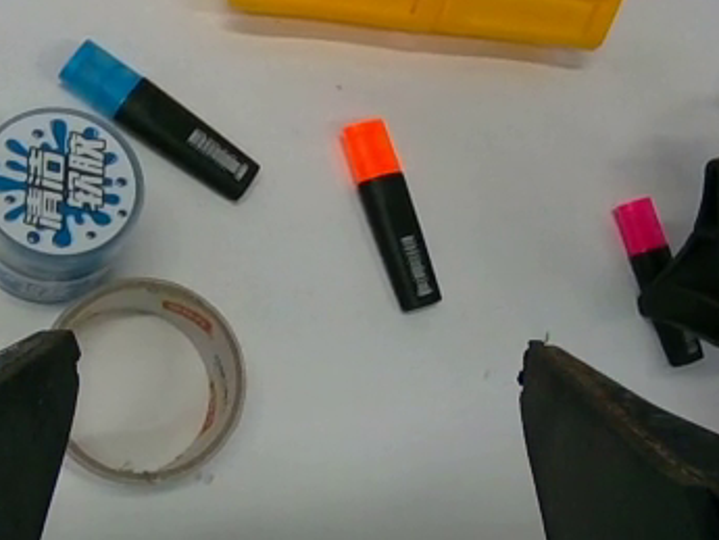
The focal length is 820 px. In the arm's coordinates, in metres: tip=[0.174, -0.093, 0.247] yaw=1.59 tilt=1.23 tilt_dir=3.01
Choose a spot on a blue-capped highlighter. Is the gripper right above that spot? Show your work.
Blue-capped highlighter: pixel (92, 74)
Where the gripper would land: (98, 457)
Offset right in the picture ≈ -0.024 m
Offset up in the picture ≈ 0.175 m
Picture right, in the arm's axes = (cos(yaw), sin(yaw)) = (cos(1.59), sin(1.59)) = (-0.019, 1.000)
Picture up, in the arm's axes = (-sin(yaw), cos(yaw)) = (-1.000, -0.019)
Move = offset right × picture right + offset up × picture up = -0.024 × (-0.019, 1.000) + 0.175 × (-1.000, -0.019) = (-0.175, -0.027) m
New position = tip + move = (0.174, -0.093) + (-0.175, -0.027) = (-0.001, -0.120) m
Distance to move = √((-0.175)² + (-0.027)²) = 0.177 m
Lined up (within 0.02 m)? 0.177 ≥ 0.02, so no
